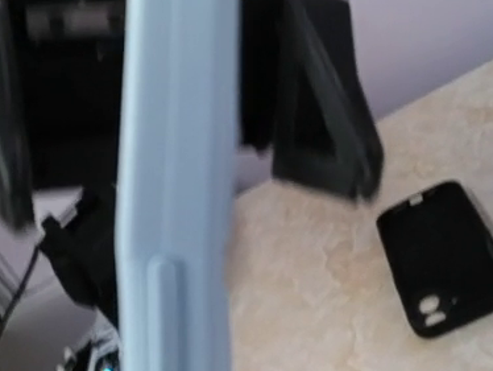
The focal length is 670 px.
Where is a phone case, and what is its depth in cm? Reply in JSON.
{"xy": [454, 275], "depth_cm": 44.9}
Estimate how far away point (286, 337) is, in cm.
51.4
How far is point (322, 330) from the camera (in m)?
0.496
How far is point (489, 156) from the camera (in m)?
0.530
